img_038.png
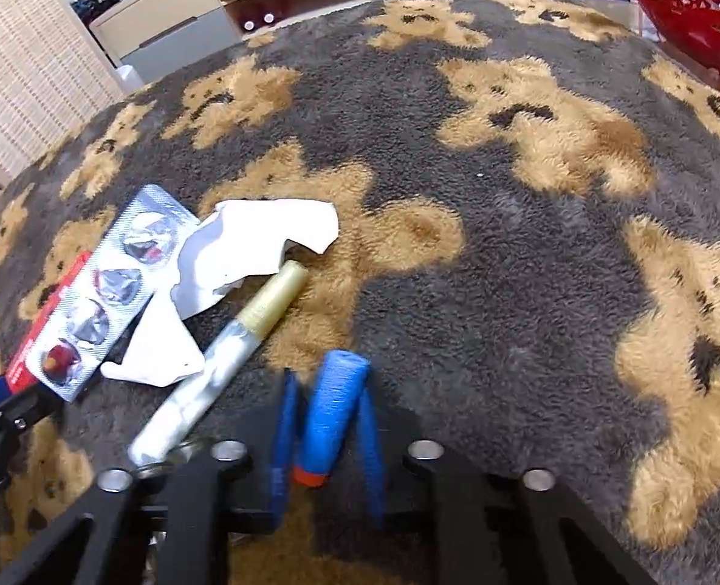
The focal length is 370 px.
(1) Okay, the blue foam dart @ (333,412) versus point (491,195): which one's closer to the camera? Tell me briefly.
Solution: That would be the blue foam dart @ (333,412).
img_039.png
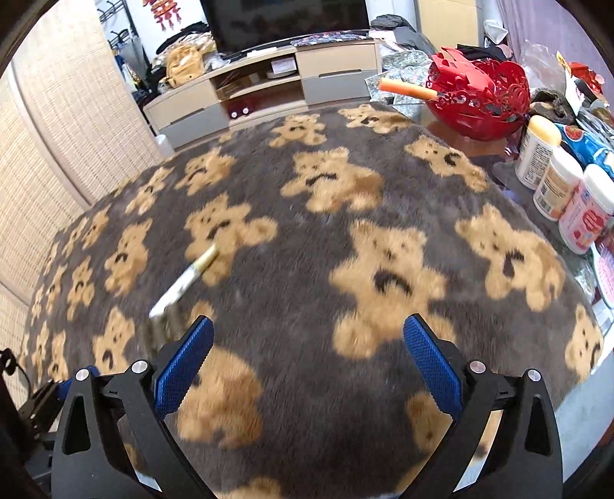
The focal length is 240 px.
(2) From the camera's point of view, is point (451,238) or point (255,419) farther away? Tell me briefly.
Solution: Point (451,238) sits farther back.
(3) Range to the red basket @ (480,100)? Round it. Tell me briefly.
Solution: The red basket @ (480,100) sits about 8 inches away.
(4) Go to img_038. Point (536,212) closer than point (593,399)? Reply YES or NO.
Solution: NO.
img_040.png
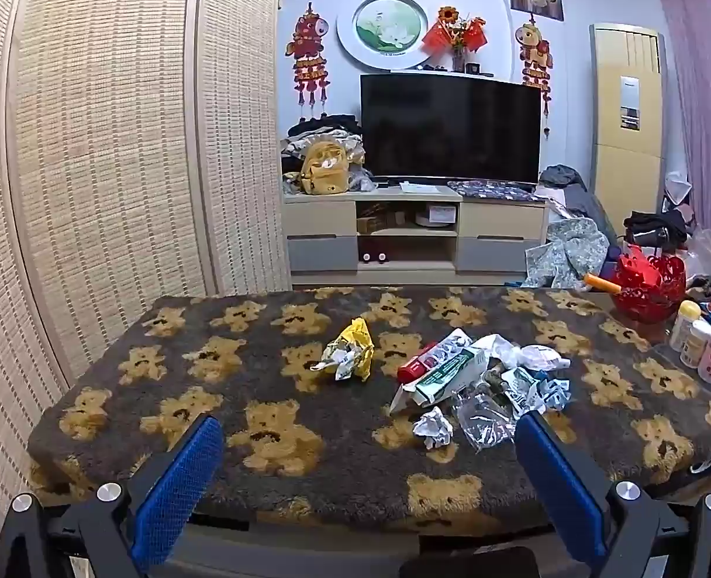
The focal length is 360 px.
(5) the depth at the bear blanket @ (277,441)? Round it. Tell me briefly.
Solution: Approximately 16 inches.
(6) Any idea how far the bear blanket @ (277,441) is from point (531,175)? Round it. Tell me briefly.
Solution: 85 inches or so.
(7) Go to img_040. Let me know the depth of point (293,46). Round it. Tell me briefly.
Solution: About 75 inches.
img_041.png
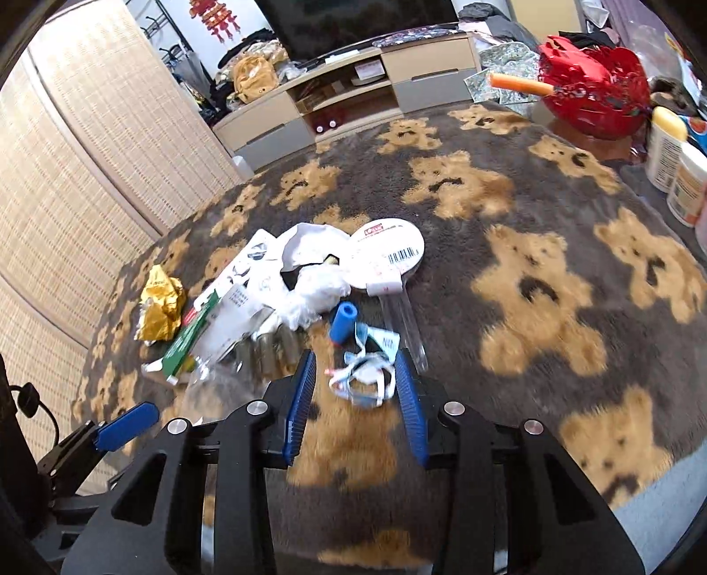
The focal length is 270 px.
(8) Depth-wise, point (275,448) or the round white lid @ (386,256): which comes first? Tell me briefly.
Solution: Point (275,448), it seems.
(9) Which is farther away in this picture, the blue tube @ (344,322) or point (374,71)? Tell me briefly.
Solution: Point (374,71) is farther.
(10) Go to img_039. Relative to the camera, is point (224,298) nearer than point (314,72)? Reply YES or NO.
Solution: YES.
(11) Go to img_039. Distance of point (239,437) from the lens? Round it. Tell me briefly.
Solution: It's roughly 5 inches from the lens.
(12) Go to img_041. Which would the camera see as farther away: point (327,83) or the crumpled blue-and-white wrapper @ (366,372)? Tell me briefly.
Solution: Point (327,83) lies farther out.
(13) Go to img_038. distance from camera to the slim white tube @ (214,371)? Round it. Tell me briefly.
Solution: Close to 5 inches.
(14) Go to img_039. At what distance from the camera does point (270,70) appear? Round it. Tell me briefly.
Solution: Depth: 45 inches.
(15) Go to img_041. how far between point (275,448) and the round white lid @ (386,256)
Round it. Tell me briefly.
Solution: 6 inches
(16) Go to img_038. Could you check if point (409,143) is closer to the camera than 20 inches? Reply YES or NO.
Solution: YES.
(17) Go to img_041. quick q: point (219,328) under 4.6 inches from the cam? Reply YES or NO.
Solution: NO.
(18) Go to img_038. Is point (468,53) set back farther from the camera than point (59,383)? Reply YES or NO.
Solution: YES.
